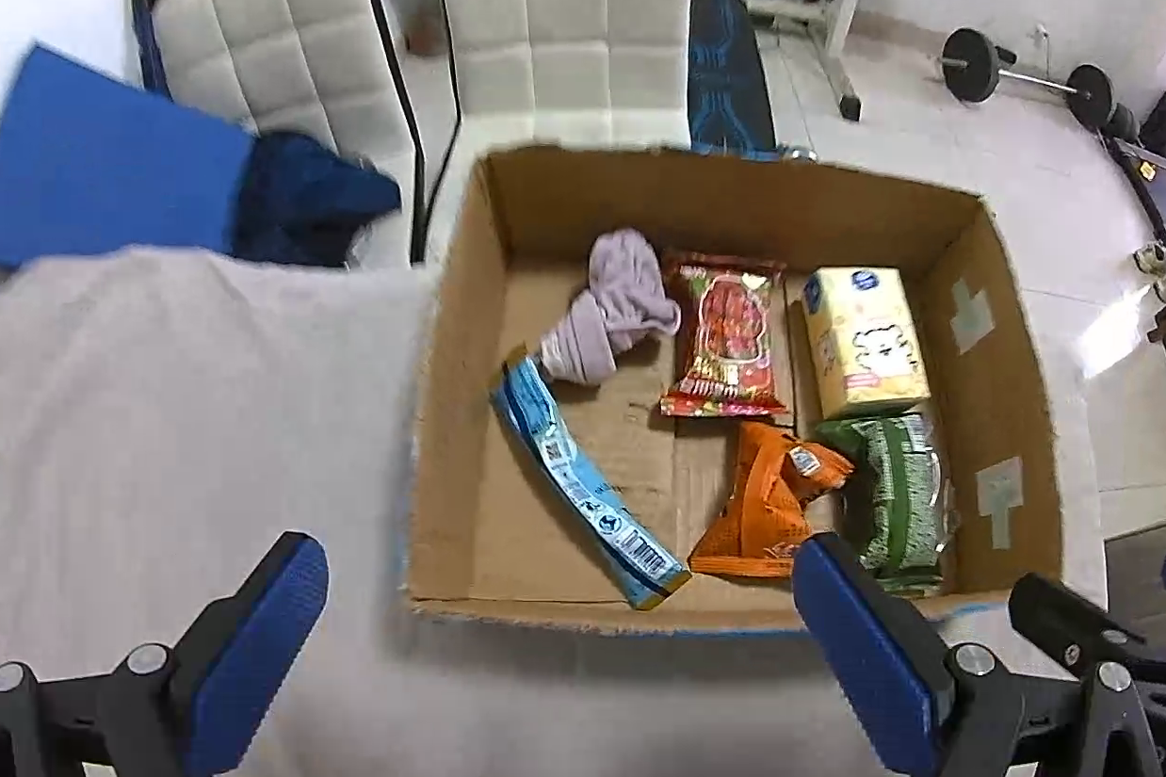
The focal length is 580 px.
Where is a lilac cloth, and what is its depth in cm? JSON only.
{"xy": [615, 317], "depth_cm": 32.1}
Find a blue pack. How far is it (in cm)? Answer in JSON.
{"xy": [582, 482], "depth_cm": 30.3}
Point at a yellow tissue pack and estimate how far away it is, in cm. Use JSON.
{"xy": [869, 341], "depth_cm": 29.6}
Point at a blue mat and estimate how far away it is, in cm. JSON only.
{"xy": [102, 171], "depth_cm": 50.9}
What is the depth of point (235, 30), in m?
0.63
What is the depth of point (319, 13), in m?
0.64
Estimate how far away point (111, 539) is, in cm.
30.8
